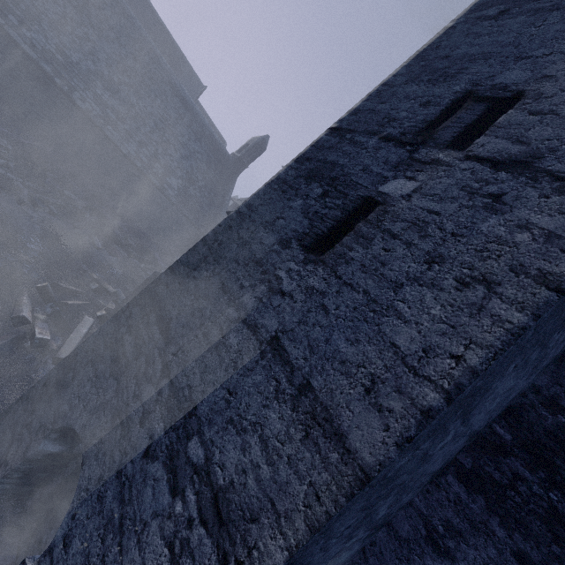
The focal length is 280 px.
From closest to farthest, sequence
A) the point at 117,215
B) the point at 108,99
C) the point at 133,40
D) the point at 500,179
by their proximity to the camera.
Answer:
the point at 500,179, the point at 117,215, the point at 108,99, the point at 133,40

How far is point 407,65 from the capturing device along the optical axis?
401 centimetres

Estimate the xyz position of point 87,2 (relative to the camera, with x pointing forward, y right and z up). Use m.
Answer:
(16.03, -11.05, 15.91)

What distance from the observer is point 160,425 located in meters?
2.50

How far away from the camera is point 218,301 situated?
3066 millimetres

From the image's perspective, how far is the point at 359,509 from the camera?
189cm

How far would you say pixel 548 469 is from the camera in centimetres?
294

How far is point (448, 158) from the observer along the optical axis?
105 inches

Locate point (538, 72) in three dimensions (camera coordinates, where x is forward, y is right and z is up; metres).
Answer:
(2.74, 2.48, 2.04)

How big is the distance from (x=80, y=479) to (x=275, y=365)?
213cm

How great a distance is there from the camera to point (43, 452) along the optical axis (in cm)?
317

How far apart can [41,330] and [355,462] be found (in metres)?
6.17

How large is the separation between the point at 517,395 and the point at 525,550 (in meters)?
1.43

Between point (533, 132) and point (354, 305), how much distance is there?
2.12 metres

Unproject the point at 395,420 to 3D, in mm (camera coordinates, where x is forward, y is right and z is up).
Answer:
(1693, 680, -828)

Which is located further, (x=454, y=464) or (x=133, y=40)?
(x=133, y=40)

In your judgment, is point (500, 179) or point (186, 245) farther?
point (186, 245)

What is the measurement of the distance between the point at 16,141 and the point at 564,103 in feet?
52.2

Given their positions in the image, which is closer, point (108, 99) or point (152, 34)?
point (108, 99)

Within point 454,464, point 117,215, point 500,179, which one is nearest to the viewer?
point 500,179

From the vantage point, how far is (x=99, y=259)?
1077 cm

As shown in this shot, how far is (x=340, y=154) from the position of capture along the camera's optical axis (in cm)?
356

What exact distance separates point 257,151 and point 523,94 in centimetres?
2632
